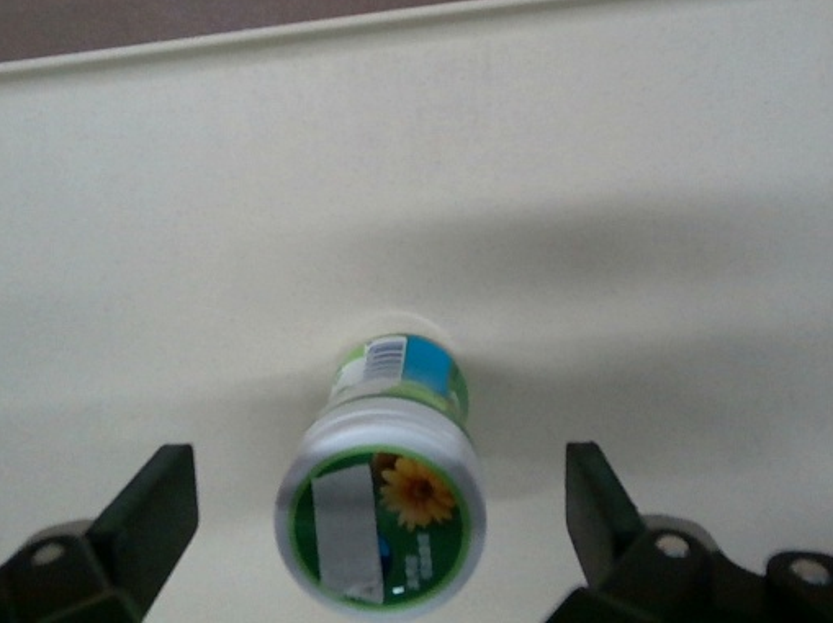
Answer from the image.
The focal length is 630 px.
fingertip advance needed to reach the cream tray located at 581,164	8.2 cm
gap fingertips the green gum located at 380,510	1.7 cm
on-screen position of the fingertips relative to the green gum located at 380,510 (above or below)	Above
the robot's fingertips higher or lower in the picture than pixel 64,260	Lower
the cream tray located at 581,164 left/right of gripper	Right
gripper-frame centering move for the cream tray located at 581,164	6.6 cm to the right, 6.8 cm up
